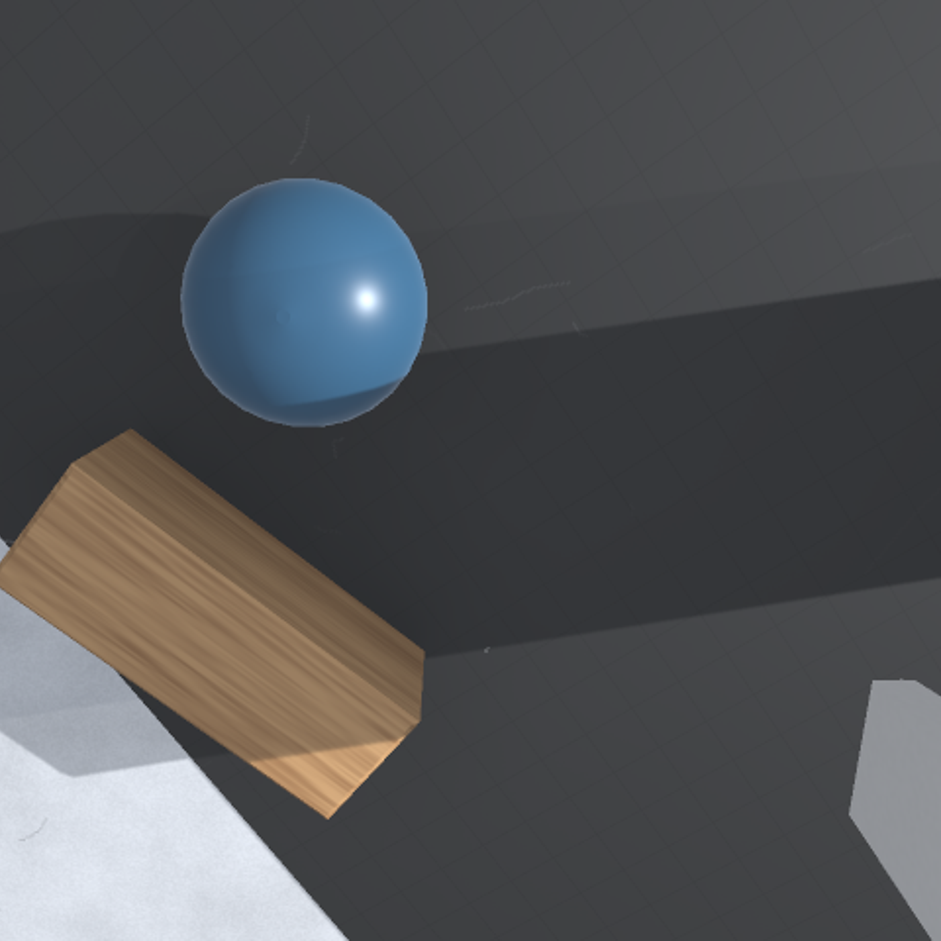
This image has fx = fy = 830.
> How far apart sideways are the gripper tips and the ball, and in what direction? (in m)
left 0.009
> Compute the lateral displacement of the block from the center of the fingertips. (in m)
left 0.030
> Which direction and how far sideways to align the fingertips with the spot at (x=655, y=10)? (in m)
right 0.051
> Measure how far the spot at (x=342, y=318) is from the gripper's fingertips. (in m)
0.070
